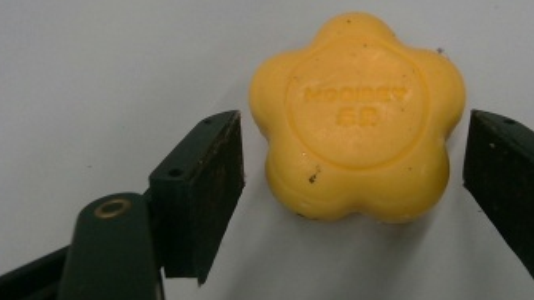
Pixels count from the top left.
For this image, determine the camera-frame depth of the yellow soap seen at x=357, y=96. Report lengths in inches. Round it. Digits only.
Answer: 4
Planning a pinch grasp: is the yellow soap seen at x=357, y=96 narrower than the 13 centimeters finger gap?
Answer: yes
